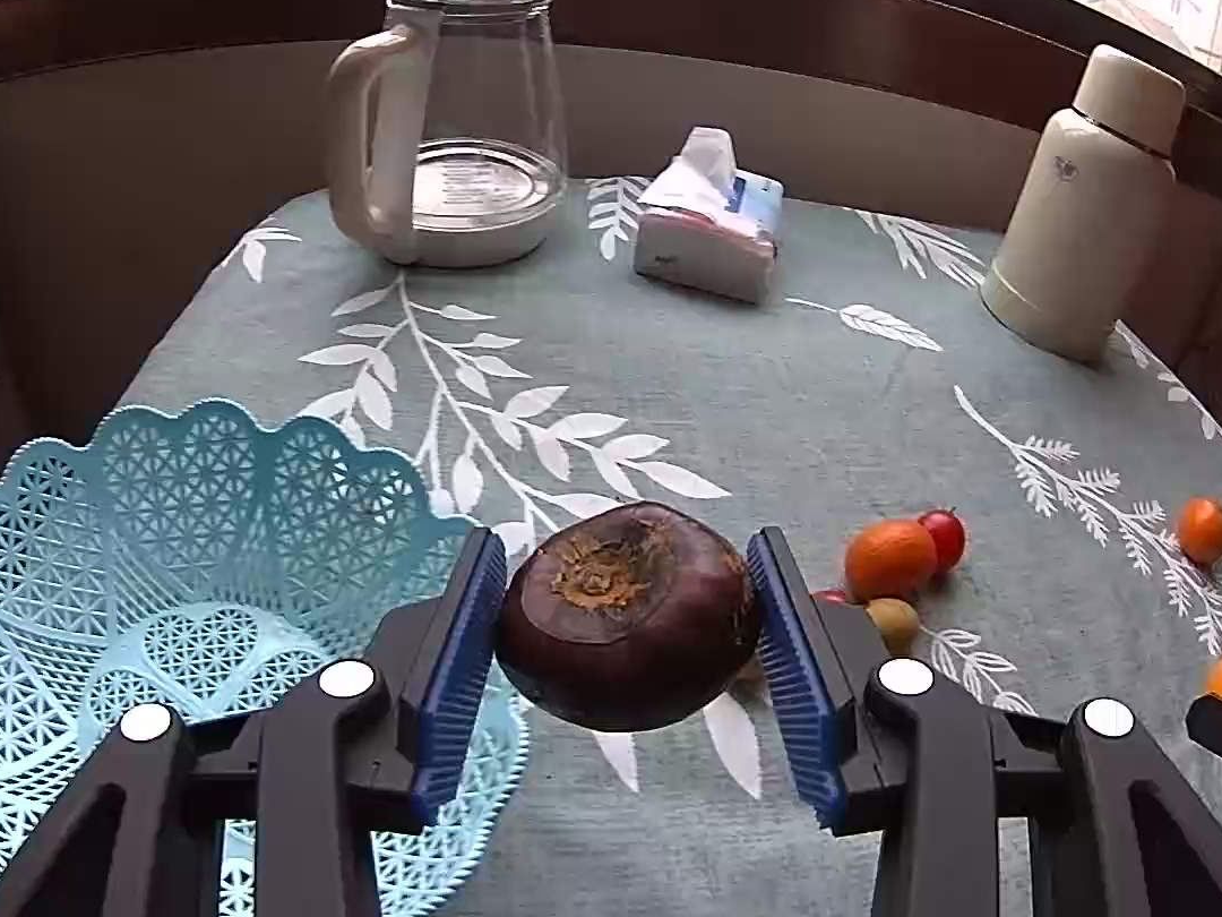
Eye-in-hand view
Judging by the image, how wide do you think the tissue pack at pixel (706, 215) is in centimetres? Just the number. 10
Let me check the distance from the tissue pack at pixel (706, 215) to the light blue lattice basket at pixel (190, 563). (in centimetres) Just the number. 37
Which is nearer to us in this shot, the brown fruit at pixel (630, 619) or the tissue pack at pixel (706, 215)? brown fruit
